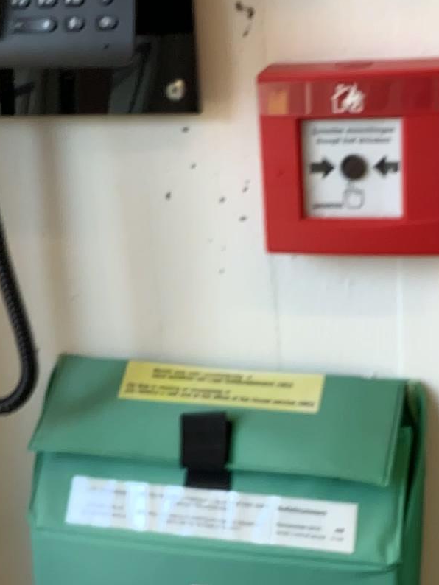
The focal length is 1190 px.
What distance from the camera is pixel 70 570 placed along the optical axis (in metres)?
0.95

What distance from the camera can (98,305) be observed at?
975 millimetres

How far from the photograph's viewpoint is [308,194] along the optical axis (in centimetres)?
86

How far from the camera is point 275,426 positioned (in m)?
0.90

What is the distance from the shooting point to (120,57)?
31.4 inches

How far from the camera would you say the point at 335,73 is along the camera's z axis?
2.74 feet

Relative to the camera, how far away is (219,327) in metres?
0.95

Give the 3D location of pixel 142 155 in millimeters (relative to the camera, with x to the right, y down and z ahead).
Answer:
(-60, -105, 924)

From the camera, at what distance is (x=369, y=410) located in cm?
89

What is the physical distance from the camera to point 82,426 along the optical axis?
946mm
